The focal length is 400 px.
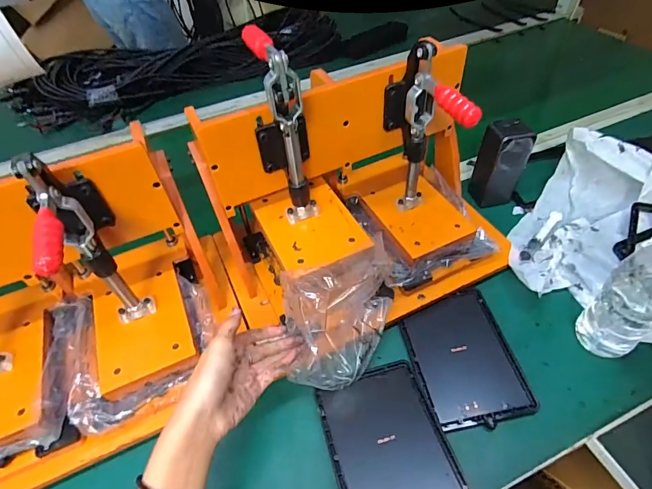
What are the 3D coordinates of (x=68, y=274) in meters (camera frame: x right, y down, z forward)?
(-0.334, 0.039, 0.516)

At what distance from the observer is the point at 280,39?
3.312 feet

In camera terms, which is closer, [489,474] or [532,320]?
[489,474]

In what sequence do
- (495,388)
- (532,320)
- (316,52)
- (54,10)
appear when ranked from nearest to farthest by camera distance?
(495,388), (532,320), (316,52), (54,10)

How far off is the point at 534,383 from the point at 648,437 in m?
0.116

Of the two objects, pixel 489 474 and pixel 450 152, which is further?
pixel 450 152

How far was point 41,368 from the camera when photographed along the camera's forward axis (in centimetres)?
44.4

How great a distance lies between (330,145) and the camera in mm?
476

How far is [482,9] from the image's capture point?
120.7cm

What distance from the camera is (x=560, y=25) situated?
115.2 cm

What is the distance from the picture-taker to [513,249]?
56.1cm

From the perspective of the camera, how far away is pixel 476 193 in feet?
2.096

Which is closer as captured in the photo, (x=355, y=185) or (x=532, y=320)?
(x=532, y=320)

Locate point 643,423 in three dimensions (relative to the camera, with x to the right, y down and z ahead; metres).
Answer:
(0.344, 0.194, 0.431)

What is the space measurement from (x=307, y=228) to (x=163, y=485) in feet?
0.923

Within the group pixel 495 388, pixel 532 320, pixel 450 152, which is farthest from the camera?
pixel 450 152

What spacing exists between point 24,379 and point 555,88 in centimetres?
140.9

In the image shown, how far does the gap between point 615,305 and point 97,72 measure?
3.808 ft

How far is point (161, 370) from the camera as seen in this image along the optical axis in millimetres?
435

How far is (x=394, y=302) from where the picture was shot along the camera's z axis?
1.668 ft

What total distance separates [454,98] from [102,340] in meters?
0.464

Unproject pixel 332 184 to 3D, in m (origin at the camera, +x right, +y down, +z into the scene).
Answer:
(0.010, -0.088, 0.580)

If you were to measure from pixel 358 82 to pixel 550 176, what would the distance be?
1.263 ft
